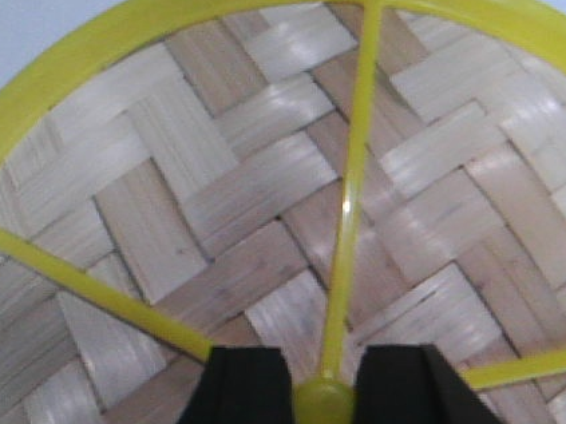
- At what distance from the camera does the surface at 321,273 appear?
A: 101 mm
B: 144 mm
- B
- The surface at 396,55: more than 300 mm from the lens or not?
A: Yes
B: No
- B
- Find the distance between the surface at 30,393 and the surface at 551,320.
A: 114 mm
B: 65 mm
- A
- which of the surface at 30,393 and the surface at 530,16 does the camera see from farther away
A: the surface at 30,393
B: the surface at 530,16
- B
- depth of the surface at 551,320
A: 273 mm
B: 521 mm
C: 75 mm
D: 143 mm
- D
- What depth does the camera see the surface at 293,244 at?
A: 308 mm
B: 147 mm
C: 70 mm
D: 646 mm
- B
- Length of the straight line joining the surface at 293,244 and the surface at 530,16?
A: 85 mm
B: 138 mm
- A
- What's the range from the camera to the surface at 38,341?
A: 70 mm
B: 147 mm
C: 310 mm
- B
